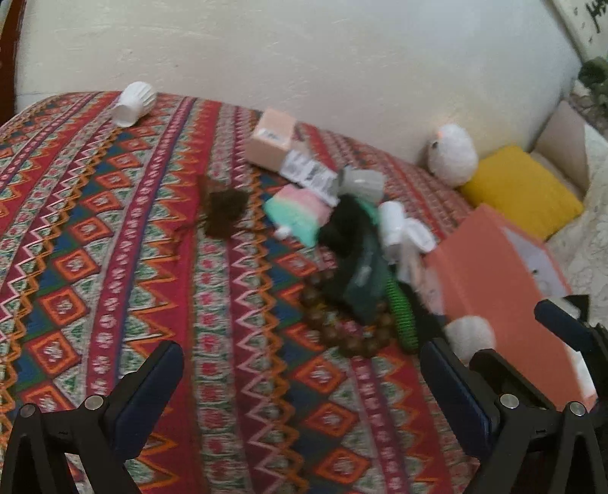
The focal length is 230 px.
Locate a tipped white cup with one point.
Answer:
(133,102)

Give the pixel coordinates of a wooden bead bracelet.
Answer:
(342, 334)

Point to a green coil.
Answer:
(400, 315)

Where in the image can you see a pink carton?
(272,137)

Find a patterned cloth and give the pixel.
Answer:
(113, 266)

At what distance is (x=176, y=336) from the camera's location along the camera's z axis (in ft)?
0.45

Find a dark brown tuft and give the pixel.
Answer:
(224, 212)
